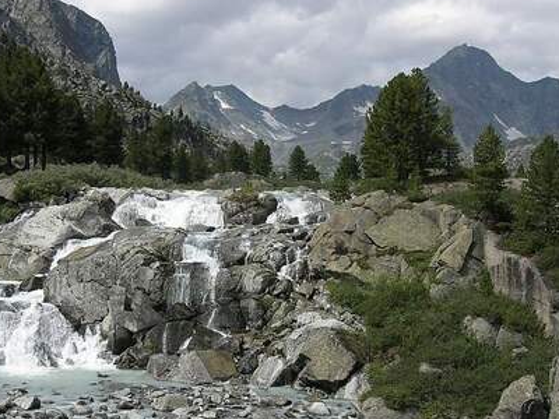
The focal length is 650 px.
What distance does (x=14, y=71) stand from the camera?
211ft

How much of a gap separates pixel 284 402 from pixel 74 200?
30725 millimetres

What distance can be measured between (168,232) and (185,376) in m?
12.4

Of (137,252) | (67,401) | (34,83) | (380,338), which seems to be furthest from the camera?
(34,83)

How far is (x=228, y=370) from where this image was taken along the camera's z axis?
30908 mm

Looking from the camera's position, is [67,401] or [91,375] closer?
[67,401]

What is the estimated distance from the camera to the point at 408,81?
5430cm

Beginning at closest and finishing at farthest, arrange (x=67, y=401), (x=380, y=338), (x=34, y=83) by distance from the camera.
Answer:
(x=67, y=401) < (x=380, y=338) < (x=34, y=83)

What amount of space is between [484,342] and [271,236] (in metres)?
15.9

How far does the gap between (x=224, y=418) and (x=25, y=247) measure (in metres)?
24.5

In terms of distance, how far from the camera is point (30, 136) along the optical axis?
215 ft

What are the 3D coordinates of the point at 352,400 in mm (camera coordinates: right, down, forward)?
(3097, 8078, 27650)

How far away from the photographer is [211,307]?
35.5 m

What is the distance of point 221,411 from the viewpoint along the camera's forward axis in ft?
80.6

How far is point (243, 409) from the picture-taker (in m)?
25.0

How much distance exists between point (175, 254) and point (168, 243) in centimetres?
86

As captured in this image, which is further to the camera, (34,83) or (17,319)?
(34,83)

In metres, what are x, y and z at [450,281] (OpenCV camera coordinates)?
(8.63, 3.66, 33.58)

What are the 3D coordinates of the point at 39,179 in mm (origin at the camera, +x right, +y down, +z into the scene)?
(-19608, -2465, 52616)

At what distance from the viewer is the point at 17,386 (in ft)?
89.4

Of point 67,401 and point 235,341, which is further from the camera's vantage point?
point 235,341

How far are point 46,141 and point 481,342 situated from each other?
51.1 meters

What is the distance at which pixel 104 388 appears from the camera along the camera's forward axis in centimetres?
2752
